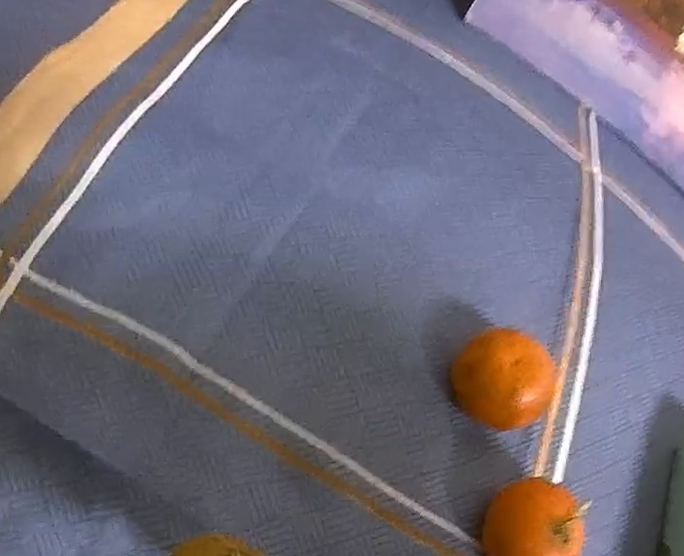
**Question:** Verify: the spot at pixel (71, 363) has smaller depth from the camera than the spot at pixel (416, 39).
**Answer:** Yes

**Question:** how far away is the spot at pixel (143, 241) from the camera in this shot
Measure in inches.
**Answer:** About 7.3 inches

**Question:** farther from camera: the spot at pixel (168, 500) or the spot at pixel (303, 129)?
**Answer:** The spot at pixel (303, 129)

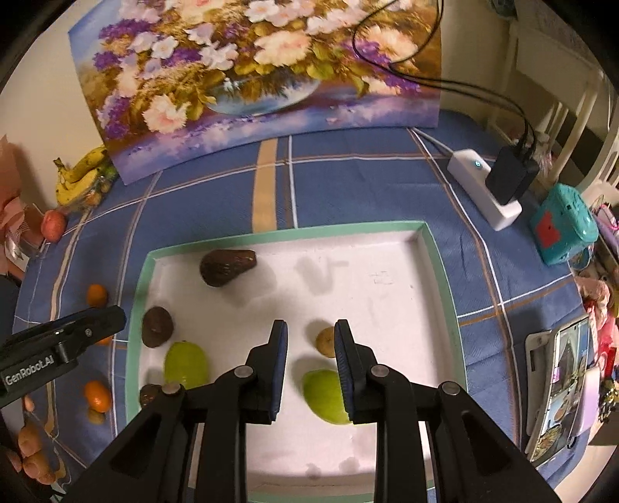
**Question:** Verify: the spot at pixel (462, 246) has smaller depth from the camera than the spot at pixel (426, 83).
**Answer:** Yes

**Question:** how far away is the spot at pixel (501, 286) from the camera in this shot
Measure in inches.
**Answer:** About 7.4 inches

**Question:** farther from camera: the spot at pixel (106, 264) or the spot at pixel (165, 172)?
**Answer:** The spot at pixel (165, 172)

